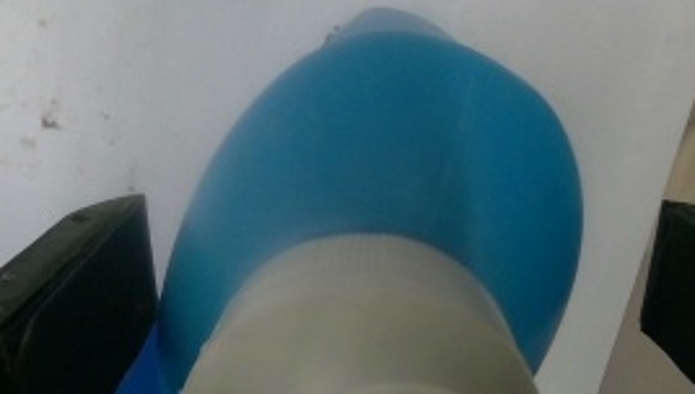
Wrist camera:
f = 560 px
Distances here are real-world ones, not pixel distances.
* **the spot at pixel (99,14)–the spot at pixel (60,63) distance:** 0.027 m.
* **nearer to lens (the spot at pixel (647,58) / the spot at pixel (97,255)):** The spot at pixel (97,255).
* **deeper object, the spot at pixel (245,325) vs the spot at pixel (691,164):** The spot at pixel (691,164).
